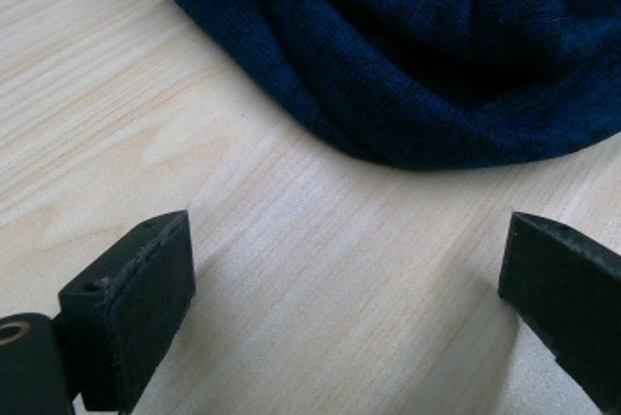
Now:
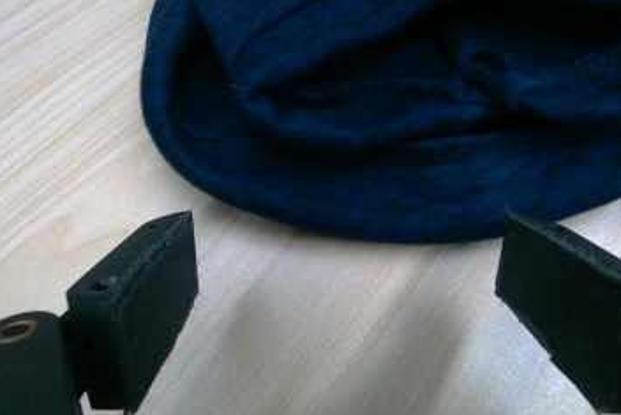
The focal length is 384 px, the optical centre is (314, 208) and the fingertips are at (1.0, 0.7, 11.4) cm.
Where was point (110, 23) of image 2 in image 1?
[121, 1]
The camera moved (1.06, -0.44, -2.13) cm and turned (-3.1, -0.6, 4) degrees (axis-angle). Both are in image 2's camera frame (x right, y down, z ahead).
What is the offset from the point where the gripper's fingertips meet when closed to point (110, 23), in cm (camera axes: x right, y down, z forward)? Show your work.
Same point in image 1: (121, 1)
Lens distortion: small
With the camera's turn undone = (121, 1) rotated by (3.1, 0.6, -4) degrees = (105, -11)
Disparity in y = -11 − 23 = -34 px
Pixels from centre = -11 − 208 = -219 px
Depth = (focal length × move down − pixels from centre × move ahead) / disparity = (384 × (-0.44) − (-219) × (-2.13)) / (-34) = (-168.96 − 466.47) / (-34) = -635.43 / (-34) = 18.7 cm
Right of the camera = (x − centre x) × depth / focal length = (110 − 314) × 18.7 / 384 = -9.9 cm
Down from the camera = (y − centre y) × depth / focal length = (23 − 208) × 18.7 / 384 = -9.0 cm
From the fingertips = (right, down, depth) − fingertips = (-9.9, -9.0, 18.7) − (1.0, 0.7, 11.4) = (-10.9, -9.7, 7.3) cm
Would closing now pinch that exact spot? no
